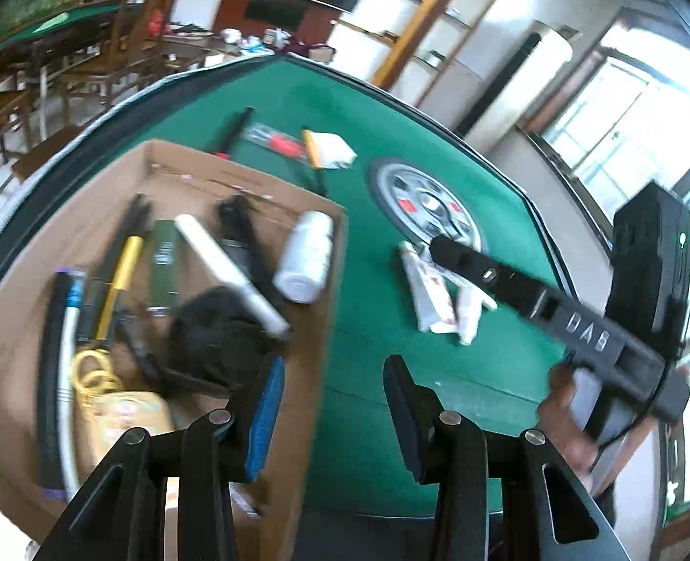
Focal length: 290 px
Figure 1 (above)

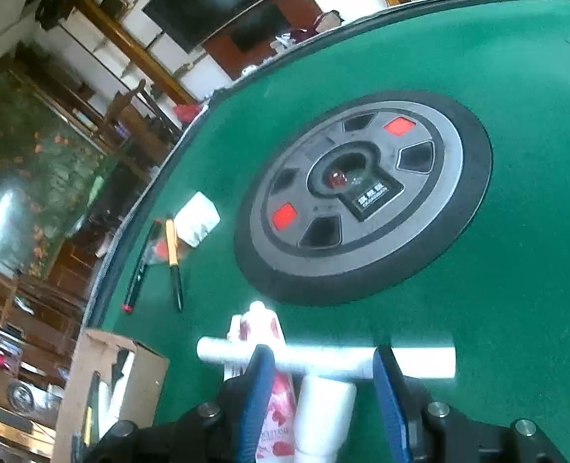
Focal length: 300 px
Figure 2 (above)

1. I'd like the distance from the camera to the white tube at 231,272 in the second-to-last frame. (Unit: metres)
0.184
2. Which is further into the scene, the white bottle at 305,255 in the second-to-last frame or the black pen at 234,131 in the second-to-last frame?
black pen
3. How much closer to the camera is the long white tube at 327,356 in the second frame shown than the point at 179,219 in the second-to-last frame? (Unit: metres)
0.071
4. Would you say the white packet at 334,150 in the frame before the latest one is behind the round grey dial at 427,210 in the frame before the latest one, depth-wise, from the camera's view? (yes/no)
no
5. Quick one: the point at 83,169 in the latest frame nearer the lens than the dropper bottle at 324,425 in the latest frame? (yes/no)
no
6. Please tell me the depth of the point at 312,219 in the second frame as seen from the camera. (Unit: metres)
0.220
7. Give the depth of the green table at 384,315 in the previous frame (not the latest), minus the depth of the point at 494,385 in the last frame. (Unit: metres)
0.169
